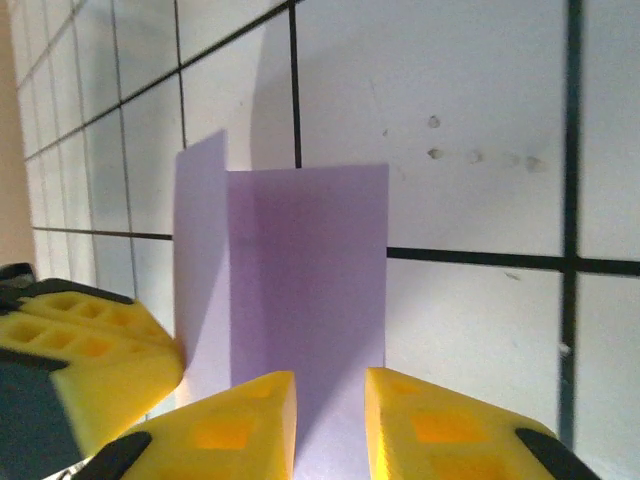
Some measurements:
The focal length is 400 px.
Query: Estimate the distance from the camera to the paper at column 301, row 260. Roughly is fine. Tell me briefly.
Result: Its depth is about 170 mm.
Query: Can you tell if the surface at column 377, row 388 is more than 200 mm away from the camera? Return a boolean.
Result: False
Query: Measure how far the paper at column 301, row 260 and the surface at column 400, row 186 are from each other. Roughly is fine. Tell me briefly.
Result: My estimate is 58 mm.
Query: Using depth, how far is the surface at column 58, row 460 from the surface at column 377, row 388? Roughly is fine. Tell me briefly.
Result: Close to 120 mm.
